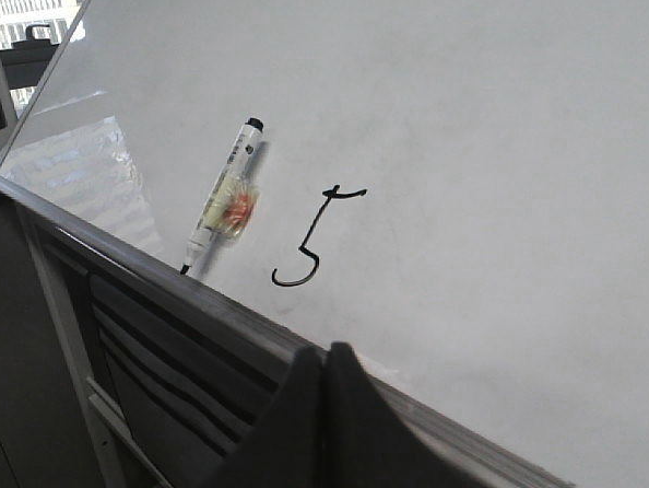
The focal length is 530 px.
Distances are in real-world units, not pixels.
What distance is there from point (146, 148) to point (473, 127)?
14.03 inches

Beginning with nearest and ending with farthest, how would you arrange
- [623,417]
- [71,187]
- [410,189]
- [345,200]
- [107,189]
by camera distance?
[623,417]
[410,189]
[345,200]
[107,189]
[71,187]

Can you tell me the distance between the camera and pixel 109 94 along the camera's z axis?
0.646 m

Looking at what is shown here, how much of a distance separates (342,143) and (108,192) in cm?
30.6

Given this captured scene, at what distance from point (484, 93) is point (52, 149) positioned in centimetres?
57.9

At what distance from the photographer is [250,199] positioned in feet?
1.360

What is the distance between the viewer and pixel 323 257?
0.354 metres

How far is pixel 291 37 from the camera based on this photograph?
46.3 cm

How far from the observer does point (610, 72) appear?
0.919 feet

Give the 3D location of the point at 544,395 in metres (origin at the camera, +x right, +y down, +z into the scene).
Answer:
(0.100, 0.069, 0.246)

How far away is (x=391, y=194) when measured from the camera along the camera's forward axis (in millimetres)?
339

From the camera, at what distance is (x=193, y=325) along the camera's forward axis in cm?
44.8

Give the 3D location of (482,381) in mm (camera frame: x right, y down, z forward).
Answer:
(78, 67, 265)

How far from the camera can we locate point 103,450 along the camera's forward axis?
1117 millimetres

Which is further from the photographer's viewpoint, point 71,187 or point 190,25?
point 71,187

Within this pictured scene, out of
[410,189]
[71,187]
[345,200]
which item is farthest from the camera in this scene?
[71,187]

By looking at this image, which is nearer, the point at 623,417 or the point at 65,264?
the point at 623,417

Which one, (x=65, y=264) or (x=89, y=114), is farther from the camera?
(x=65, y=264)

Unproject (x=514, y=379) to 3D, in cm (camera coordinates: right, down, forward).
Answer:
(9.0, 6.4, 25.6)

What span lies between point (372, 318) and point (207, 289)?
0.154 meters

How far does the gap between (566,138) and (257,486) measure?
0.881 ft

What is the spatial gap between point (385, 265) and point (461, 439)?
107 mm

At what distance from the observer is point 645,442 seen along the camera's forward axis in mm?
217
